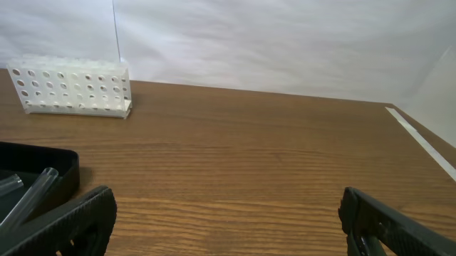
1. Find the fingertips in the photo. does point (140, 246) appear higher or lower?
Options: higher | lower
lower
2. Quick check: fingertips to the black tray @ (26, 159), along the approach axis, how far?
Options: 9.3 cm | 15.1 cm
15.1 cm
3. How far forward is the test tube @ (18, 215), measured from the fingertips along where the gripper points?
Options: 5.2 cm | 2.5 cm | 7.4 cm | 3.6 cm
7.4 cm
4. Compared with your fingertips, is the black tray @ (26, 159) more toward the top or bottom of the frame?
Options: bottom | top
top
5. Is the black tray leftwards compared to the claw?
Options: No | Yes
Yes
